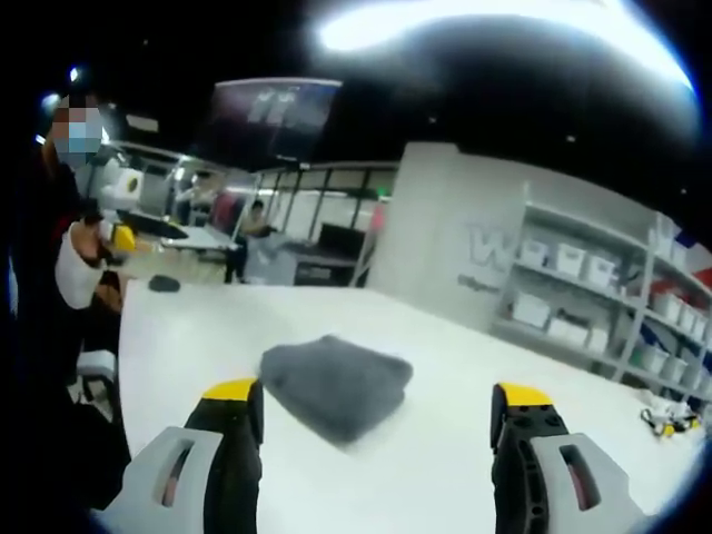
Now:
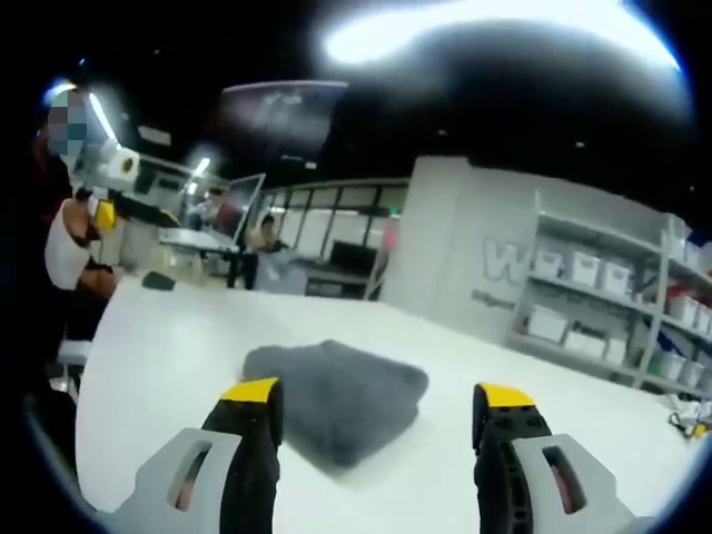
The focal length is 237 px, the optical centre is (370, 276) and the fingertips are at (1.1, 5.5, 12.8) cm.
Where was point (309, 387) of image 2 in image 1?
[317, 379]
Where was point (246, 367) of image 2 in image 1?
[262, 364]
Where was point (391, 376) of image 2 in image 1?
[382, 368]
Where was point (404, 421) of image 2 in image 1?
[393, 403]
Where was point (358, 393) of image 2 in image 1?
[357, 382]
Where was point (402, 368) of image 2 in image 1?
[391, 361]
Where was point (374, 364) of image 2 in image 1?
[368, 357]
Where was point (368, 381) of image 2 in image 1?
[364, 372]
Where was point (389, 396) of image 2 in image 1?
[381, 384]
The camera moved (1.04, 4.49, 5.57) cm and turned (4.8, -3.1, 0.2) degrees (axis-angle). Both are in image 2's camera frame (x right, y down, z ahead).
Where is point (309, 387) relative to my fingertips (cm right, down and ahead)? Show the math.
In image 1: (317, 379)
Lens distortion: small
Corrected for the turn = (317, 379) rotated by (-4.8, 3.1, -0.2) degrees = (329, 402)
Disparity in x = 329 − 309 = 20 px
Pixels from centre = 329 − 370 = -41 px
Depth = (focal length × move right − pixels from centre × move ahead) ÷ disparity = (237 × 1.04 − (-41) × 5.57) ÷ 20 = (246.48 − (-228.37)) ÷ 20 = 474.85 ÷ 20 = 23.7 cm
Right of the camera ≈ -6.8 cm
Down from the camera ≈ 12.4 cm
From the fingertips = (right, down, depth) − fingertips = (-6.8, 12.4, 23.7) − (1.1, 5.5, 12.8) = (-7.9, 6.9, 10.9) cm
Would the fingertips close on that exact spot? no
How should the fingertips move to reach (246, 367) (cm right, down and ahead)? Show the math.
In image 1: (262, 364)
Lens distortion: too large to triangulate
Depth by eye ≈ 24.8 cm
Right of the camera ≈ -15.3 cm
Down from the camera ≈ 11.3 cm
From the fingertips = (right, down, depth) − fingertips = (-15.3, 11.3, 24.8) − (1.1, 5.5, 12.8) = (-16.4, 5.8, 12.0) cm
Would the fingertips close on that exact spot? no
